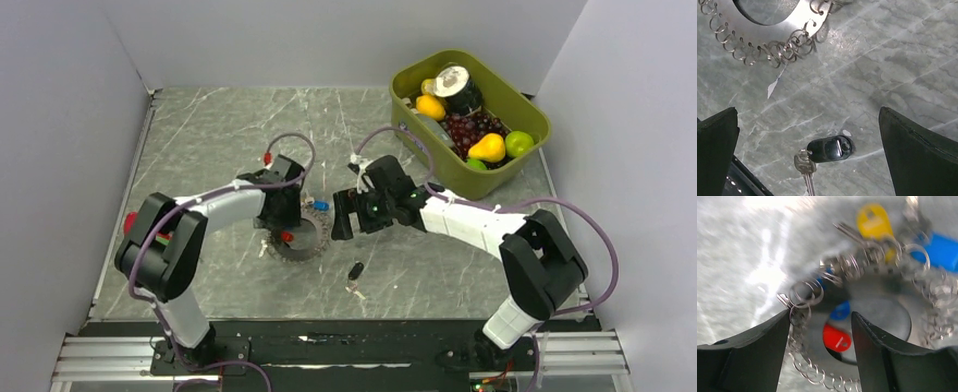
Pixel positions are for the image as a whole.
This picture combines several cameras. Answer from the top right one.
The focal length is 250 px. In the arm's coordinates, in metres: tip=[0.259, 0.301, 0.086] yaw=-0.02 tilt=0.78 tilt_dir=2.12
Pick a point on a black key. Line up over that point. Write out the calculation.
Black key: pixel (829, 149)
Where the gripper would land: (851, 86)
Offset right in the image ≈ -0.018 m
Offset up in the image ≈ -0.063 m
Image right, in the arm's axes = (cos(yaw), sin(yaw)) = (cos(-0.02), sin(-0.02)) = (1.000, -0.020)
Image up, in the arm's axes = (-sin(yaw), cos(yaw)) = (0.020, 1.000)
Move = offset right × image right + offset up × image up = -0.018 × (1.000, -0.020) + (-0.063) × (0.020, 1.000) = (-0.019, -0.063) m
Target = tip + move = (0.259, 0.301) + (-0.019, -0.063) = (0.240, 0.238) m
Length of the move = √((-0.019)² + (-0.063)²) = 0.066 m
Lined up before the move (within 0.02 m)? 0.066 ≥ 0.02, so no
